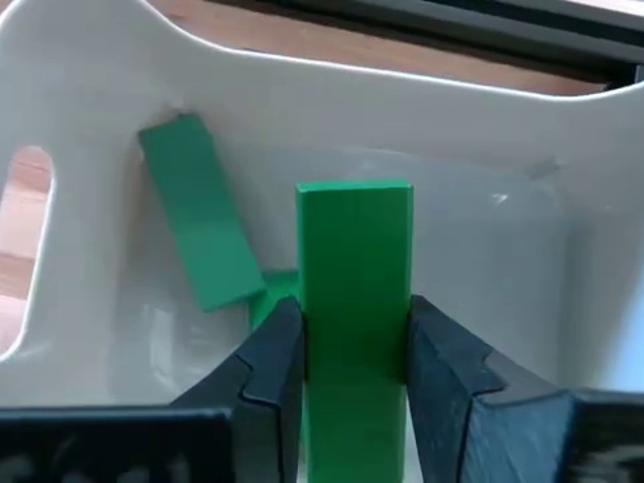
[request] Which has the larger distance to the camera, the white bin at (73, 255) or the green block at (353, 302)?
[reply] The white bin is further.
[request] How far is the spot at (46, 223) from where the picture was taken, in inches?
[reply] The camera is 4.9 inches from the spot at (46, 223).
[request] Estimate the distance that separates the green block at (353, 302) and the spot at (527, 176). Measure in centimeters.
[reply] I'd say 12.8 centimeters.
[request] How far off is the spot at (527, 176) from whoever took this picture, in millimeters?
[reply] It's about 181 millimeters away.
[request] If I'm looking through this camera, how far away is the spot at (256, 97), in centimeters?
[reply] 14.9 centimeters, roughly.
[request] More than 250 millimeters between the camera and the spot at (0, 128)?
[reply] no
